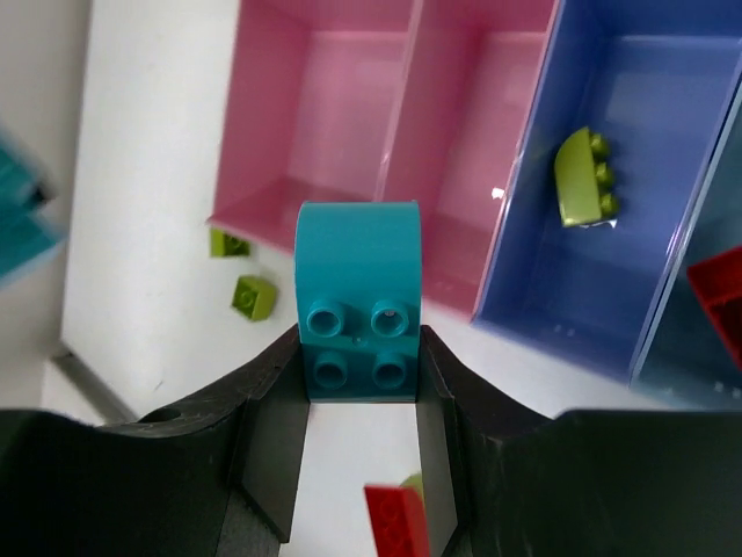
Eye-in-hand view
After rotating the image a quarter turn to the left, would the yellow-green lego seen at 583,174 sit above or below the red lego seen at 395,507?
above
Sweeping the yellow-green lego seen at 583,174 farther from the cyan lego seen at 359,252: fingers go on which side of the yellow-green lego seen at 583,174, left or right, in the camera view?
left
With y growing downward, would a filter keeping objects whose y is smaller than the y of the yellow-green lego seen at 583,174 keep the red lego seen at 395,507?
no
